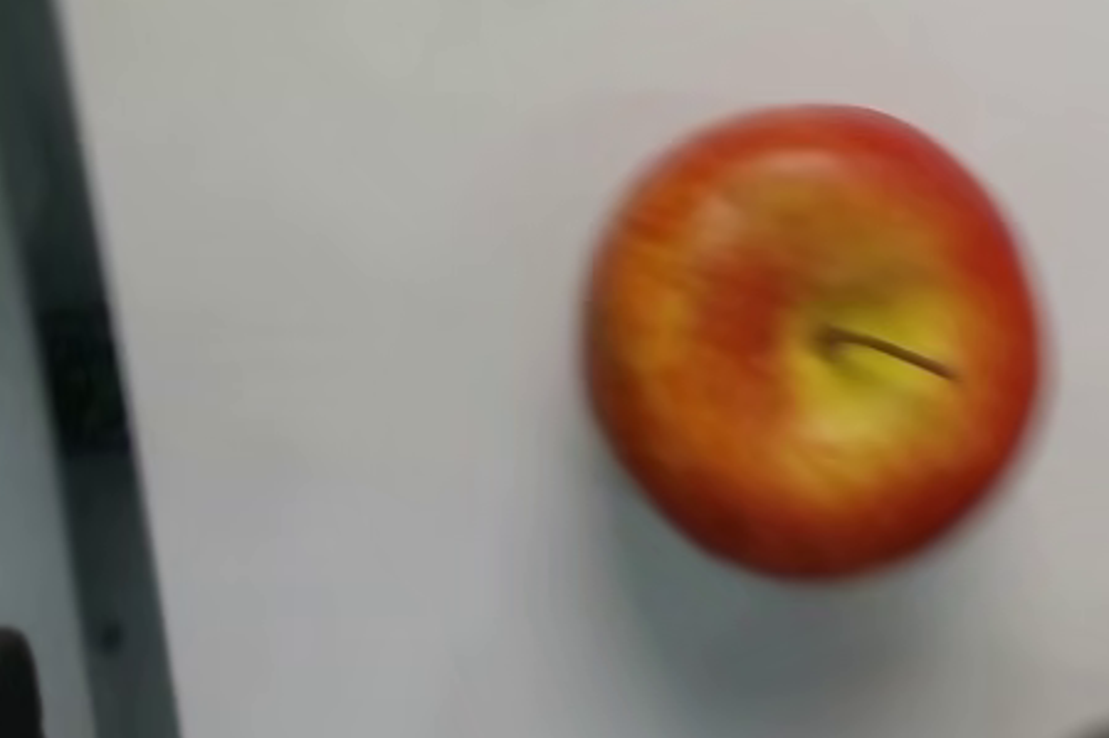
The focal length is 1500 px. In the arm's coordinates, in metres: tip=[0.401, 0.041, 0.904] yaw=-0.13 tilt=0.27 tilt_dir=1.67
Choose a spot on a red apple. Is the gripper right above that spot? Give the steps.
Red apple: at (816, 339)
Spot straight below the gripper: (635, 360)
Gap right in the picture ≈ 0.028 m
Gap up in the picture ≈ 0.005 m
Picture right, in the arm's axes = (cos(yaw), sin(yaw)) = (cos(-0.13), sin(-0.13)) = (0.992, -0.130)
Picture up, in the arm's axes = (-sin(yaw), cos(yaw)) = (0.130, 0.992)
Move = gap right × picture right + gap up × picture up = 0.028 × (0.992, -0.130) + 0.005 × (0.130, 0.992) = (0.028, 0.001) m
New position = tip + move = (0.401, 0.041) + (0.028, 0.001) = (0.429, 0.042) m
Length of the move = √(0.028² + 0.001²) = 0.028 m
Lined up (within 0.02 m)? 0.028 ≥ 0.02, so no
